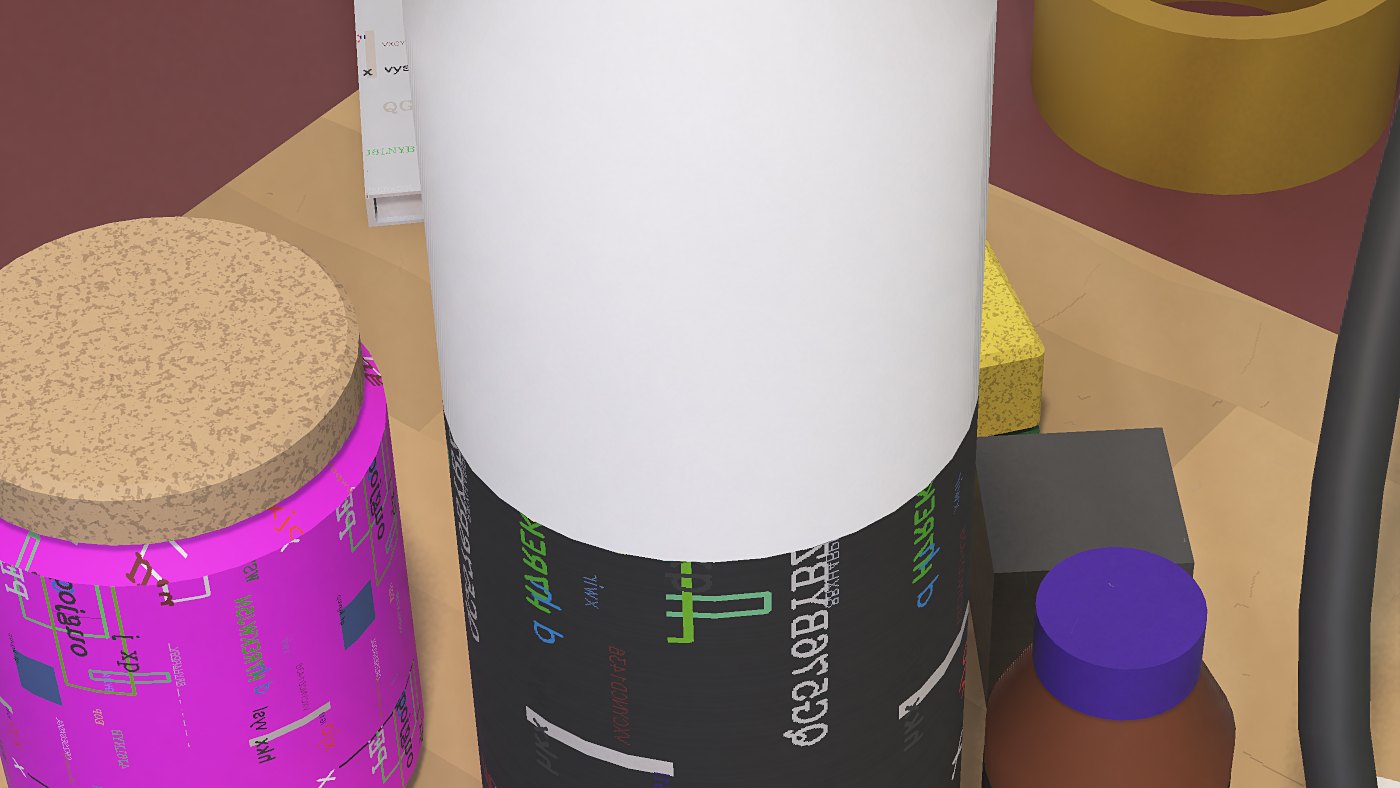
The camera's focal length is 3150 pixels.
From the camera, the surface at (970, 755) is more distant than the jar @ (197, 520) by 9.3 centimetres.
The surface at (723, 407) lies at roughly 46.3 centimetres from the camera.
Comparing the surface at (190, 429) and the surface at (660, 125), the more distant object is the surface at (190, 429).
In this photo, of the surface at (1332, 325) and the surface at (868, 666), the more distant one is the surface at (1332, 325).
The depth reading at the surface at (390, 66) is 82.9 centimetres.
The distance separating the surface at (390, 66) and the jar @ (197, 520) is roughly 28.5 centimetres.
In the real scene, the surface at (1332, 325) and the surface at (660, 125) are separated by 36.5 centimetres, point to point.
